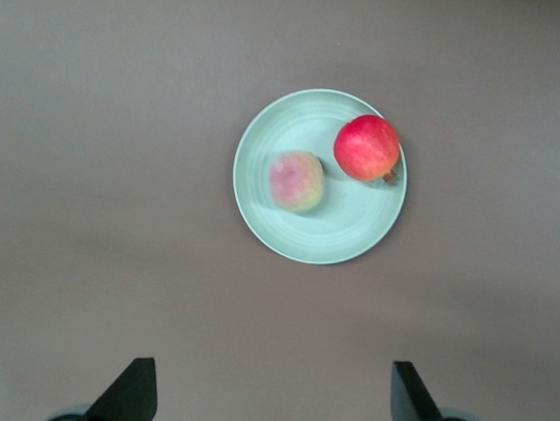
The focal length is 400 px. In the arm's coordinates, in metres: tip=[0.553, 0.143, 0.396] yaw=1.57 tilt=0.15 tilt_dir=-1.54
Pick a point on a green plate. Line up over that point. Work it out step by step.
Green plate: at (355, 214)
Going straight down, the gripper lands at: (335, 233)
Offset right in the picture ≈ 0.027 m
Offset up in the picture ≈ 0.026 m
Picture right, in the arm's axes = (cos(yaw), sin(yaw)) = (cos(1.57), sin(1.57)) = (0.001, 1.000)
Picture up, in the arm's axes = (-sin(yaw), cos(yaw)) = (-1.000, 0.001)
Move = offset right × picture right + offset up × picture up = 0.027 × (0.001, 1.000) + 0.026 × (-1.000, 0.001) = (-0.026, 0.027) m
Goal = tip + move = (0.553, 0.143) + (-0.026, 0.027) = (0.527, 0.170) m
Length of the move = √((-0.026)² + 0.027²) = 0.037 m
Lined up before moving (within 0.02 m)? 0.037 ≥ 0.02, so no
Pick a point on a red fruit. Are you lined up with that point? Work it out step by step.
Red fruit: at (366, 146)
Going straight down, the gripper lands at: (335, 233)
Offset right in the picture ≈ 0.040 m
Offset up in the picture ≈ 0.110 m
Picture right, in the arm's axes = (cos(yaw), sin(yaw)) = (cos(1.57), sin(1.57)) = (0.001, 1.000)
Picture up, in the arm's axes = (-sin(yaw), cos(yaw)) = (-1.000, 0.001)
Move = offset right × picture right + offset up × picture up = 0.040 × (0.001, 1.000) + 0.110 × (-1.000, 0.001) = (-0.110, 0.040) m
Goal = tip + move = (0.553, 0.143) + (-0.110, 0.040) = (0.443, 0.183) m
Length of the move = √((-0.110)² + 0.040²) = 0.117 m
Lined up (within 0.02 m)? 0.117 ≥ 0.02, so no
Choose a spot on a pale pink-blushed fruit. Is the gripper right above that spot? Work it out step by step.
Pale pink-blushed fruit: at (295, 172)
Going straight down, the gripper lands at: (335, 233)
Offset right in the picture ≈ -0.045 m
Offset up in the picture ≈ 0.082 m
Picture right, in the arm's axes = (cos(yaw), sin(yaw)) = (cos(1.57), sin(1.57)) = (0.001, 1.000)
Picture up, in the arm's axes = (-sin(yaw), cos(yaw)) = (-1.000, 0.001)
Move = offset right × picture right + offset up × picture up = -0.045 × (0.001, 1.000) + 0.082 × (-1.000, 0.001) = (-0.082, -0.045) m
Goal = tip + move = (0.553, 0.143) + (-0.082, -0.045) = (0.471, 0.098) m
Length of the move = √((-0.082)² + (-0.045)²) = 0.094 m
Lined up (within 0.02 m)? 0.094 ≥ 0.02, so no
